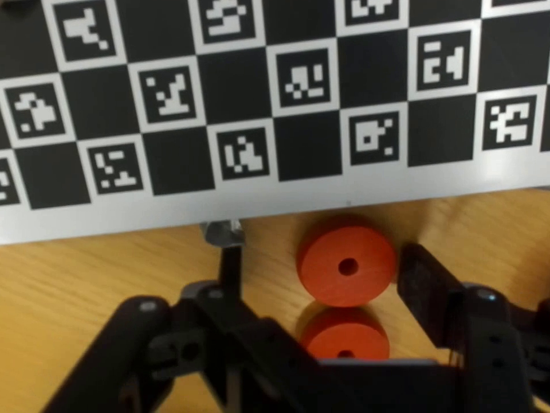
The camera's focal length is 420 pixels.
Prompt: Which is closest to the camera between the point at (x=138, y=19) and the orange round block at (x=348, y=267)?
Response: point at (x=138, y=19)

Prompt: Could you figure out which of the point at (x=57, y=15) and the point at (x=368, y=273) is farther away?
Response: point at (x=368, y=273)

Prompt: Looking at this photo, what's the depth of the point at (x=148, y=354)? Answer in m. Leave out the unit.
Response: 0.098

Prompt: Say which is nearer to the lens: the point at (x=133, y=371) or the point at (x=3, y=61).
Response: point at (x=133, y=371)

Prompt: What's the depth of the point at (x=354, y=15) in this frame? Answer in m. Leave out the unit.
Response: 0.119

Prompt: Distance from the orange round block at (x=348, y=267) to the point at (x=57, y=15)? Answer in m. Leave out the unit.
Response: 0.126

